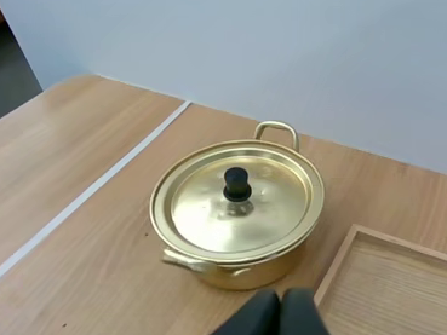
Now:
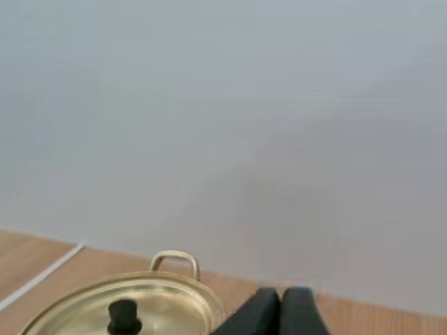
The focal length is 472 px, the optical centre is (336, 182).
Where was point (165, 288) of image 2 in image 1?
[269, 156]
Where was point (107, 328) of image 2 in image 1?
[223, 191]
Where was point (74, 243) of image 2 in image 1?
[182, 100]
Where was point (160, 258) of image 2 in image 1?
[263, 126]
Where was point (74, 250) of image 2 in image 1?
[183, 107]
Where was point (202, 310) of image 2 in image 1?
[303, 179]
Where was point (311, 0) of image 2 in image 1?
out of view
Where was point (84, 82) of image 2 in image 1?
out of view
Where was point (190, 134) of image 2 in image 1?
[289, 2]
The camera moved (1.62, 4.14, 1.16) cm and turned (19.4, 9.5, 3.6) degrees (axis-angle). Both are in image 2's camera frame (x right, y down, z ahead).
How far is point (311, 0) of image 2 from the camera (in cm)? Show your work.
In image 1: out of view, so can't triangulate
Estimated depth ≈ 44.7 cm
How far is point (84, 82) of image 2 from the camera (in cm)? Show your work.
In image 1: out of view, so can't triangulate
Estimated depth ≈ 53.9 cm
